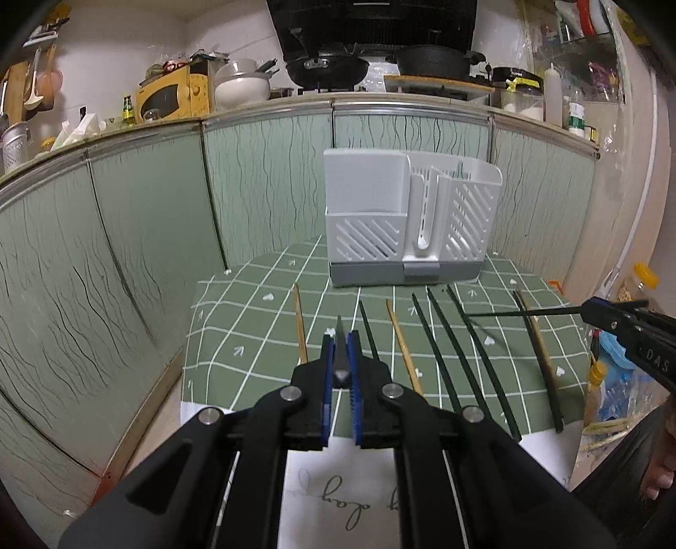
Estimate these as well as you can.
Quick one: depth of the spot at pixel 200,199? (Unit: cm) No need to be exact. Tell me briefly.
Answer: From where the picture was taken, the spot at pixel 200,199 is about 77 centimeters away.
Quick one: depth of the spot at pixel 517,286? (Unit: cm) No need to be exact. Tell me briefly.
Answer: From where the picture was taken, the spot at pixel 517,286 is about 36 centimeters away.
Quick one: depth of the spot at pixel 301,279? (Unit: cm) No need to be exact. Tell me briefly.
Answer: From where the picture was taken, the spot at pixel 301,279 is about 39 centimeters away.
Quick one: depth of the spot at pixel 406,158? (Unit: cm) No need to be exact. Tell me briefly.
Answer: From where the picture was taken, the spot at pixel 406,158 is about 29 centimeters away.
